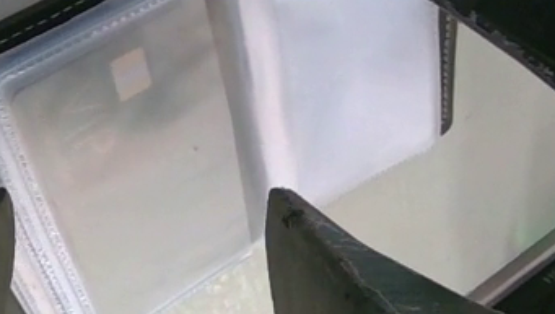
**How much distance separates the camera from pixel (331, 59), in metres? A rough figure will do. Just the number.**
0.20

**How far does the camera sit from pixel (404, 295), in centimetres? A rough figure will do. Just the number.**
9

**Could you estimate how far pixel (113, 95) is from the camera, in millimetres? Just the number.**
157

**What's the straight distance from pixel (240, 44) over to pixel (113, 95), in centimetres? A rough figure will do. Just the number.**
4

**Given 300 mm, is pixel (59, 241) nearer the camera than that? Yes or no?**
Yes.

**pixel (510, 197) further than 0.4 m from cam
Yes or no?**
No.

